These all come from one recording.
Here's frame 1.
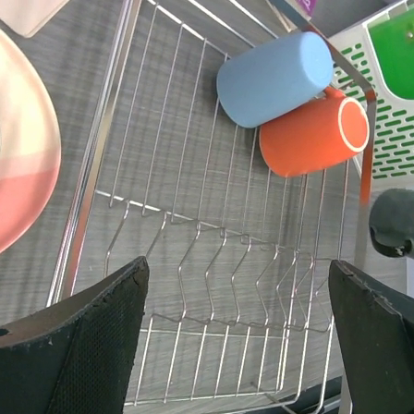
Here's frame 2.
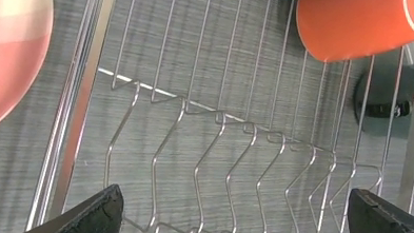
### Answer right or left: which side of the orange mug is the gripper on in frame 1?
left

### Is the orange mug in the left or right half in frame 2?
right

